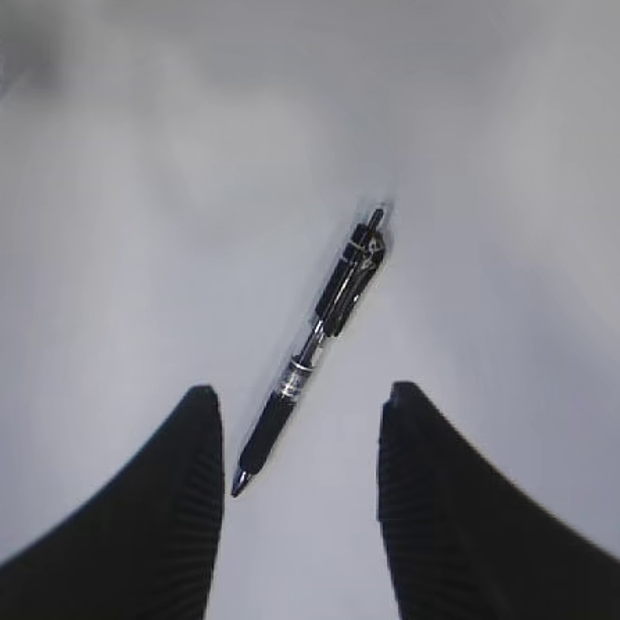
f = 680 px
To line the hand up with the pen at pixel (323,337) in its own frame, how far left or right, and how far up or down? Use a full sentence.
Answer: Move the gripper 1.4 centimetres to the right and 7.8 centimetres down.
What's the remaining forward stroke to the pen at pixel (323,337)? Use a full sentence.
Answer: Along the tool axis, the pen at pixel (323,337) sits beyond the tool tip by 15.3 centimetres.
